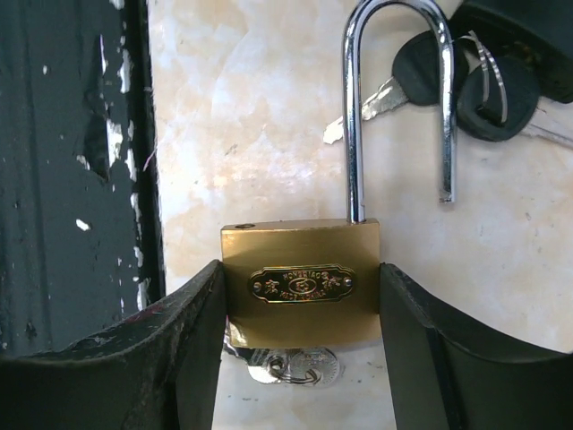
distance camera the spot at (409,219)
~0.154 m.
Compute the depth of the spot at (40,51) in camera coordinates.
~0.164 m.
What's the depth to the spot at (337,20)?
~0.154 m.
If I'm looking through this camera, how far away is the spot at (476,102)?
~0.134 m.
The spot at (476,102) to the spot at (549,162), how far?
~0.044 m.
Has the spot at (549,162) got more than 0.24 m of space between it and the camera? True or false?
False.
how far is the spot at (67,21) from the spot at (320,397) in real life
~0.185 m.
